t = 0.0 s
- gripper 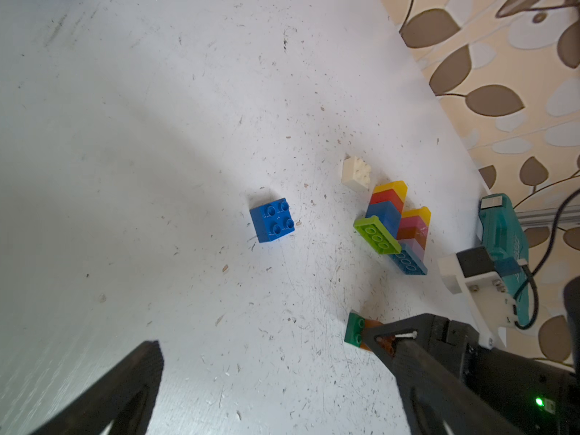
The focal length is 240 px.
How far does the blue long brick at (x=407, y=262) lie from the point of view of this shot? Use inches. 14.1
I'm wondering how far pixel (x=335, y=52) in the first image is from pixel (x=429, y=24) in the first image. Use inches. 11.6
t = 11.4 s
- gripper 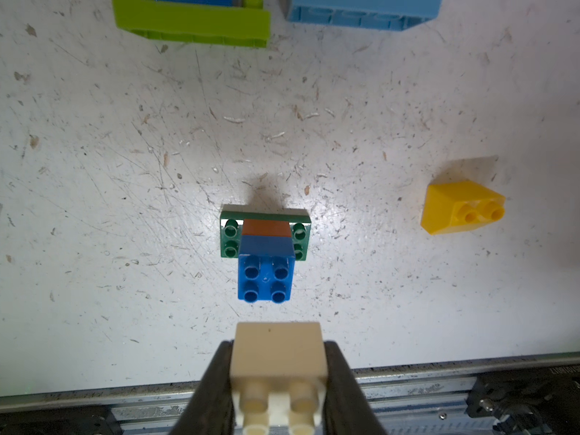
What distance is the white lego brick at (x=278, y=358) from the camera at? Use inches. 3.1
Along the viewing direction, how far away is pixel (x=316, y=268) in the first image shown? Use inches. 10.7
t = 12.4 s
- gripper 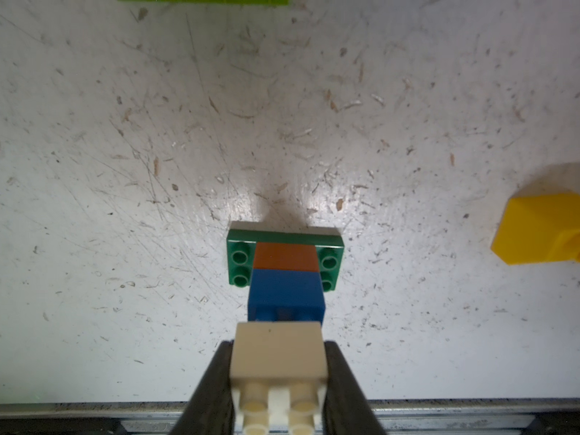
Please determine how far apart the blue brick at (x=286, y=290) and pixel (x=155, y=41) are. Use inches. 4.2
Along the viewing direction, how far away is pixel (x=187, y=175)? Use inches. 4.6
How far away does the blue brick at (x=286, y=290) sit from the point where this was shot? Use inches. 4.0
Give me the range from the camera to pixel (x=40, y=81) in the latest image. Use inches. 3.8
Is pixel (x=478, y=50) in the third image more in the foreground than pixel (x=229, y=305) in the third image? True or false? true
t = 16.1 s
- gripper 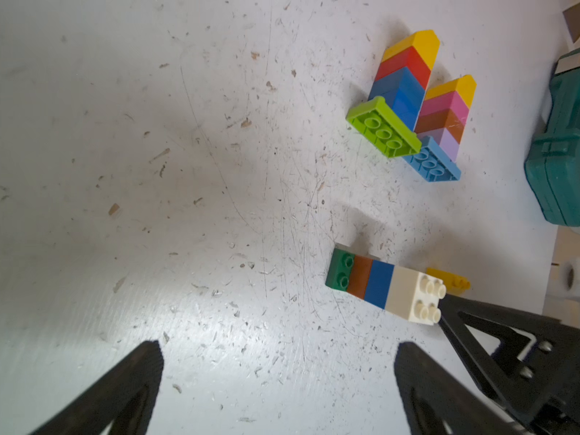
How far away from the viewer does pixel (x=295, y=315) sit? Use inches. 7.7
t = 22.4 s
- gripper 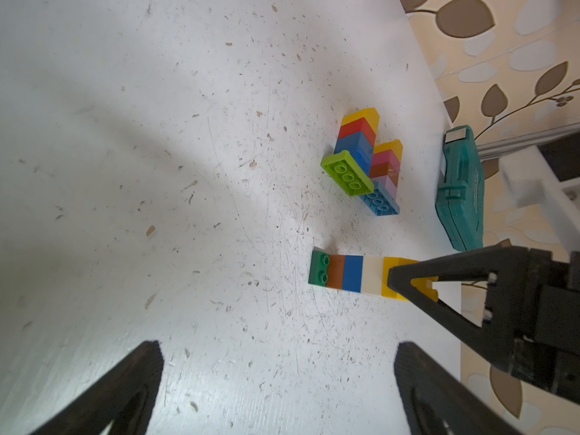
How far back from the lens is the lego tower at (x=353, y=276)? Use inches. 9.0
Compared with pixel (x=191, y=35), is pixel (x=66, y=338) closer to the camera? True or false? true
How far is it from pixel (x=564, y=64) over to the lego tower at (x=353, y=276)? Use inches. 29.1
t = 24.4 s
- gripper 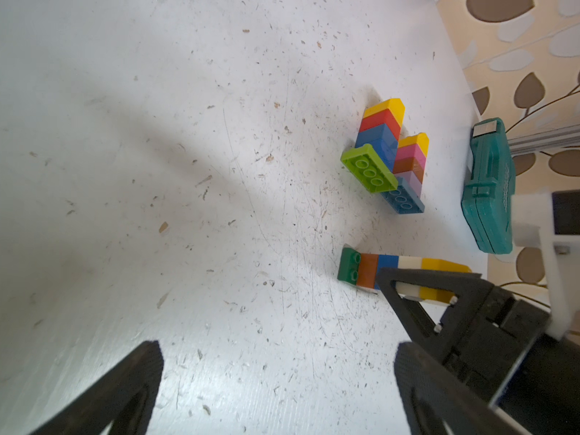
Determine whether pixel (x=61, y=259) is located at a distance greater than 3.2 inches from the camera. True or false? true
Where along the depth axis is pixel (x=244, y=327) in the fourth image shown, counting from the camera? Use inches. 6.8
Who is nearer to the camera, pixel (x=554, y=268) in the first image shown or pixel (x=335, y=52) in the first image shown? pixel (x=335, y=52) in the first image shown
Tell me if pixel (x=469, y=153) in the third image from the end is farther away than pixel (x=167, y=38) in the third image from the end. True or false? true
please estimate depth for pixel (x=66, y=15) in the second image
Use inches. 4.5
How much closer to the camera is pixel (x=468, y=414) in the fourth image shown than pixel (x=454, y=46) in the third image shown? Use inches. 1.3
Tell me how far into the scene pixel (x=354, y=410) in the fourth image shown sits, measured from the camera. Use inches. 9.5
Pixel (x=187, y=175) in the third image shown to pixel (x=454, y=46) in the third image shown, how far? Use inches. 4.8
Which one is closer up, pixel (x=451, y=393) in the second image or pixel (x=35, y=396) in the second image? pixel (x=35, y=396) in the second image
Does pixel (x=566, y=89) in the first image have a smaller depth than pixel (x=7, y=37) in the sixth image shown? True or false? false
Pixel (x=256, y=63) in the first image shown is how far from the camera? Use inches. 10.2
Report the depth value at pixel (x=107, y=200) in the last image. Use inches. 4.7
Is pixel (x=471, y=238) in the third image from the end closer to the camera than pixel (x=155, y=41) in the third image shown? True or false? false
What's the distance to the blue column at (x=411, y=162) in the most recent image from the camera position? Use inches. 11.8
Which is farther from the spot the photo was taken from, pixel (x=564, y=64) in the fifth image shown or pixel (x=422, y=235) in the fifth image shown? pixel (x=564, y=64) in the fifth image shown
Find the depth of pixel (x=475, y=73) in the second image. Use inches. 5.8
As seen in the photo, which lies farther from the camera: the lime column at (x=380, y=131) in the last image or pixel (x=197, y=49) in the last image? lime column at (x=380, y=131) in the last image
